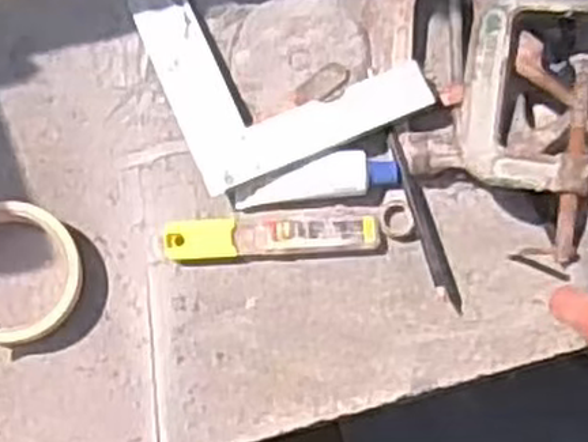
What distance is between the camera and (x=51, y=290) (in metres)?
0.66

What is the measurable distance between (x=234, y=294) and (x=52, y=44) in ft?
0.73

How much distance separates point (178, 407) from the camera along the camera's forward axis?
2.127 feet

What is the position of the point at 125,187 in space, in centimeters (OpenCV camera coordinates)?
(-11.8, -2.4, 67.6)

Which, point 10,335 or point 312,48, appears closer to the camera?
point 10,335

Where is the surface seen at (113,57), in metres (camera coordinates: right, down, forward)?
(-0.130, -0.117, 0.692)

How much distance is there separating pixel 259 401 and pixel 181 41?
257 mm

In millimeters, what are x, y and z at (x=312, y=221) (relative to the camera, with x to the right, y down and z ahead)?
(12, 0, 670)

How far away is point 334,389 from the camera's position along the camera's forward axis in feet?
2.18

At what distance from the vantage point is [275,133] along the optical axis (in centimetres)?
67.3

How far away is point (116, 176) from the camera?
677 mm

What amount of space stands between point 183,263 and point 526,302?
0.24 m

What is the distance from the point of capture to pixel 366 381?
0.67 metres

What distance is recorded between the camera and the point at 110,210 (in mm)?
671

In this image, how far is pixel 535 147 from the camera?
652mm

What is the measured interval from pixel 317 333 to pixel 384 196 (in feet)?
0.35

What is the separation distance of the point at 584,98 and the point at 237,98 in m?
0.23

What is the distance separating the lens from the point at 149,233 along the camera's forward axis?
26.43 inches

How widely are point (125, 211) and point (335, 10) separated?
0.696ft
